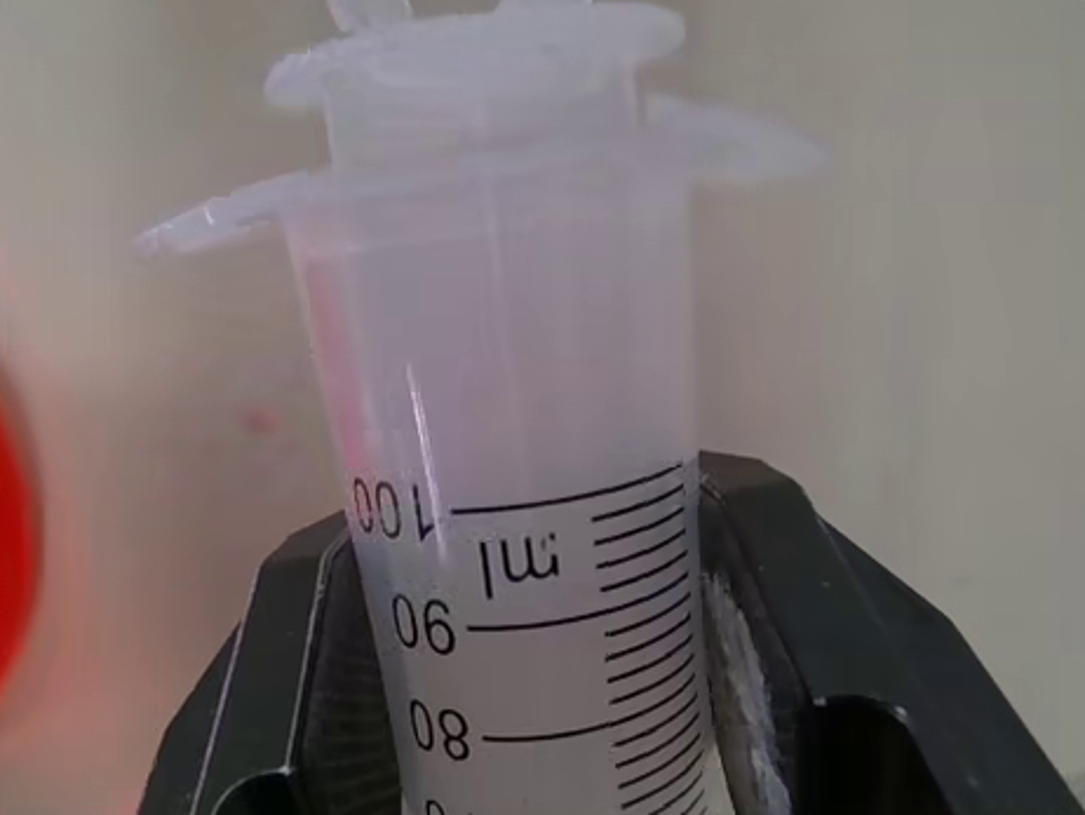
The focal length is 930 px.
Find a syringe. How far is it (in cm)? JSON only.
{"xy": [492, 233], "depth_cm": 7.0}
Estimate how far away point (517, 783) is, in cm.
8.0
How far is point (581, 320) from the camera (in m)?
0.071
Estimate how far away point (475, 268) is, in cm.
7.1
